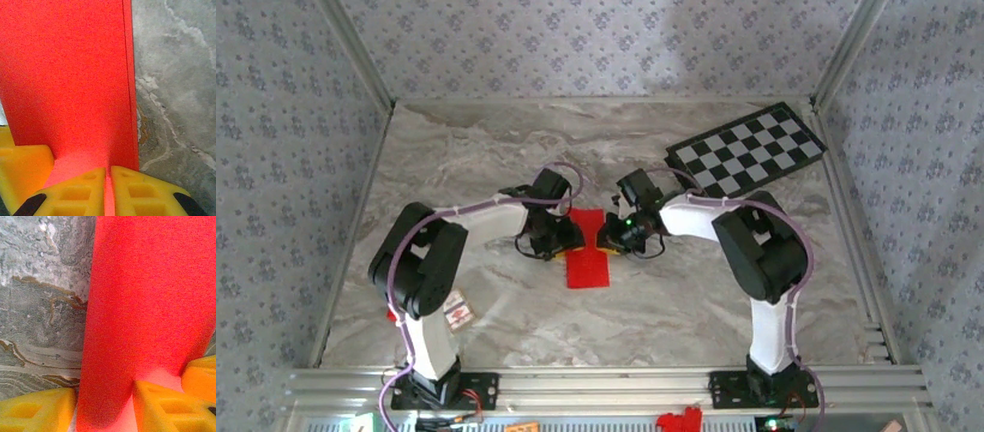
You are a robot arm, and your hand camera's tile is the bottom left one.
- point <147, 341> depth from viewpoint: 0.087 meters
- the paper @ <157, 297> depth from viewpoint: 0.079 meters
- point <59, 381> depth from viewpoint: 0.082 meters
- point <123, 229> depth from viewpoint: 0.061 meters
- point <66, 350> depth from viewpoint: 0.076 meters
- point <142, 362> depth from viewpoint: 0.091 meters
